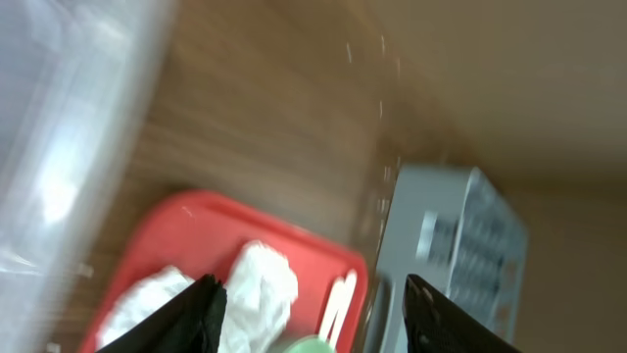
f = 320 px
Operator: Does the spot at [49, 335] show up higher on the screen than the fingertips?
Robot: No.
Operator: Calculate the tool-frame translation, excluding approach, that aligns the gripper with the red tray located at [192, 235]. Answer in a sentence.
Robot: Move the gripper 3.7 inches to the left and 3.1 inches down.
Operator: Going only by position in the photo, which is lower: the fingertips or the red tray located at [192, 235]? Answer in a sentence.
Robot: In the photo, the fingertips appear lower than the red tray located at [192, 235].
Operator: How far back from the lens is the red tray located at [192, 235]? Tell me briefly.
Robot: Close to 9.7 inches.
